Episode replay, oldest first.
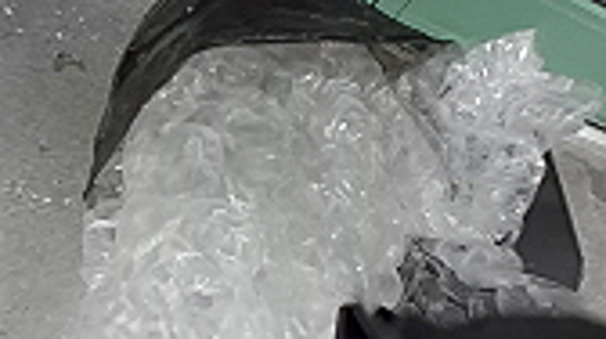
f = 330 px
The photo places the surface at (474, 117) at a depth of 7 inches.
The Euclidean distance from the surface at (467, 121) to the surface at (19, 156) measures 24 inches.
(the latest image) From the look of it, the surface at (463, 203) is 7 inches from the camera.
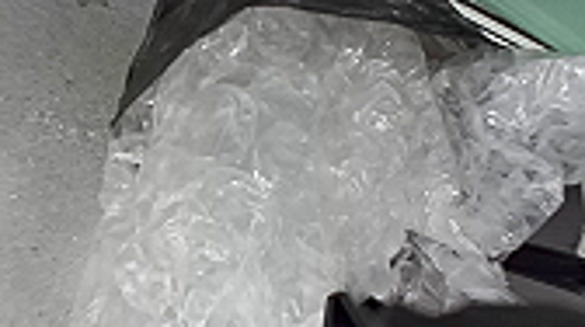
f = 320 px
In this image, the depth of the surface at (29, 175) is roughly 16 inches.
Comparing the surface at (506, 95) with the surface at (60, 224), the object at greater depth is the surface at (60, 224).
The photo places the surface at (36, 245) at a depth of 17 inches.
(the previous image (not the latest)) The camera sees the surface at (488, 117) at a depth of 7 inches.
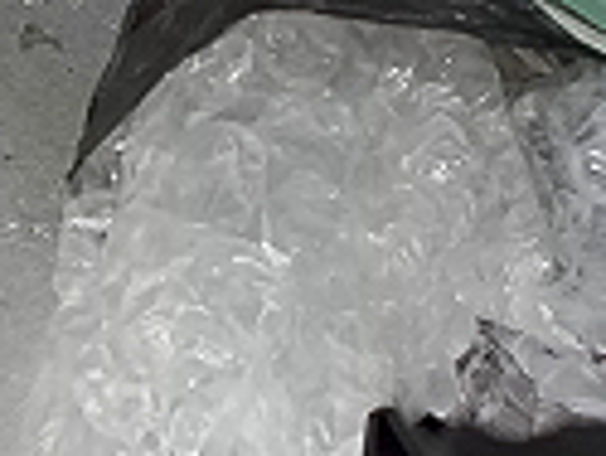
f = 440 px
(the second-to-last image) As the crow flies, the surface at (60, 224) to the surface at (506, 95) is 20 inches.
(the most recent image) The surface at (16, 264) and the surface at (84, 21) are 10 inches apart.
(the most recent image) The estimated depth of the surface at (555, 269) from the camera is 7 inches.
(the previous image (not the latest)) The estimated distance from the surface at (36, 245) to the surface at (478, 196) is 20 inches.
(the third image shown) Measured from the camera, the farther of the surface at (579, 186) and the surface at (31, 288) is the surface at (31, 288).
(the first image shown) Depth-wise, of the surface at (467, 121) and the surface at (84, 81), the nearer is the surface at (467, 121).
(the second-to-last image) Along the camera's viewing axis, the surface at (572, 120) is 6 inches out.
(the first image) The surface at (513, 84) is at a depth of 7 inches.
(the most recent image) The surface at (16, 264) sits 17 inches from the camera.
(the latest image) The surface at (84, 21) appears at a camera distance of 17 inches.
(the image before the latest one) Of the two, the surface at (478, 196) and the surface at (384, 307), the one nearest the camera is the surface at (384, 307).
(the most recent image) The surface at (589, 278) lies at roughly 7 inches from the camera.
